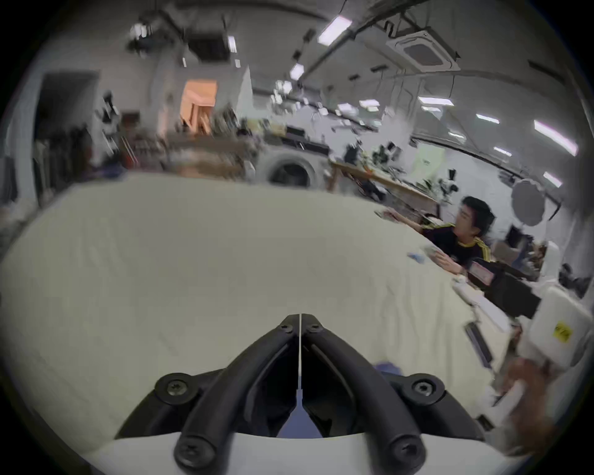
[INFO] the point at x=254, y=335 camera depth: 0.252 meters
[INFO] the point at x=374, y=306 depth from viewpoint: 0.360 meters
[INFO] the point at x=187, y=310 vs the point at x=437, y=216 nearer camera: the point at x=187, y=310
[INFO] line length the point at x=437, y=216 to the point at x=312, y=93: 7.065 meters
